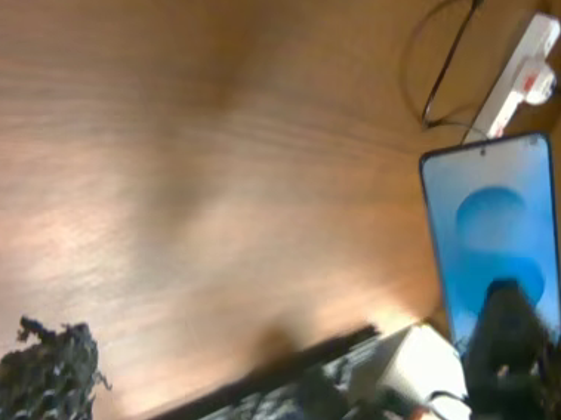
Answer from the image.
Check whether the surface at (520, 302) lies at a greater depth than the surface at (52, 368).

Yes

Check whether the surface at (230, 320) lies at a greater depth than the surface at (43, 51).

Yes

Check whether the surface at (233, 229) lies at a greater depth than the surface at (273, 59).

Yes

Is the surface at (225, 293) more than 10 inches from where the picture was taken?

Yes

